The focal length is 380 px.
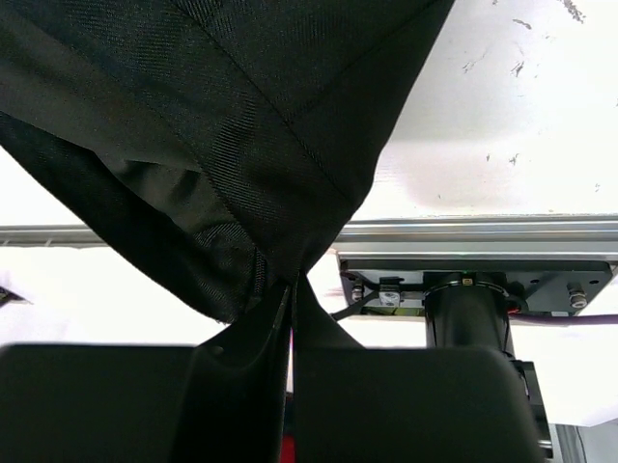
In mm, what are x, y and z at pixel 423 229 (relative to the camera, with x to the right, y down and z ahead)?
(81, -6, 269)

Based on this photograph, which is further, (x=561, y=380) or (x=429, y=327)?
(x=561, y=380)

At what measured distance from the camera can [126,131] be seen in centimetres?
17.3

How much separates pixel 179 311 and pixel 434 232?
1.013ft

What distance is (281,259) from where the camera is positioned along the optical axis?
14.2cm

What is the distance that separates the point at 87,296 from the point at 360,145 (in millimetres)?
420

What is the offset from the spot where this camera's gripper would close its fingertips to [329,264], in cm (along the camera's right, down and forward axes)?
(2.3, 0.6, 16.4)

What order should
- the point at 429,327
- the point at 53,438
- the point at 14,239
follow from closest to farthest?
the point at 53,438
the point at 429,327
the point at 14,239

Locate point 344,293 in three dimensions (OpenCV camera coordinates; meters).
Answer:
(0.032, 0.052, 0.349)

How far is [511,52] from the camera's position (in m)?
0.157

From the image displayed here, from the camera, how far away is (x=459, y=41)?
0.514ft

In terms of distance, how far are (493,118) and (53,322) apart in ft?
2.018

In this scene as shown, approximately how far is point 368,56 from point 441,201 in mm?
129

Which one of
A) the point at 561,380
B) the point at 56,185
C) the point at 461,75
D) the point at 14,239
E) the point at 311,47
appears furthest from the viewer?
the point at 561,380

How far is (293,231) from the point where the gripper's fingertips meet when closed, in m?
0.020

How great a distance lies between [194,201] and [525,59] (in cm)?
16.5

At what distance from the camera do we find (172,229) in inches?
8.10

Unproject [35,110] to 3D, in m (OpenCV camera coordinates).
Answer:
(-0.132, -0.061, 0.180)

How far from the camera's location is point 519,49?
0.512ft

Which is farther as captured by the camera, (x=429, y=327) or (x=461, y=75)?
(x=429, y=327)

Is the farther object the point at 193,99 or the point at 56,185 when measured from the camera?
the point at 56,185

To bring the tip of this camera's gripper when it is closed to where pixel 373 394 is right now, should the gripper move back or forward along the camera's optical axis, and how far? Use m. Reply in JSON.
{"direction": "back", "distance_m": 0.118}

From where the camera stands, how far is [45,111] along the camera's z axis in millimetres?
178

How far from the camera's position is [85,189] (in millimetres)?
201

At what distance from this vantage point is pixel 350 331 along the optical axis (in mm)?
430

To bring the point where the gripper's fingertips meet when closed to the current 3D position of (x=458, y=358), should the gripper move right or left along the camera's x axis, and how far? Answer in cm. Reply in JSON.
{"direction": "right", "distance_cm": 1.9}

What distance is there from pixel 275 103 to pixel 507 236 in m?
0.208
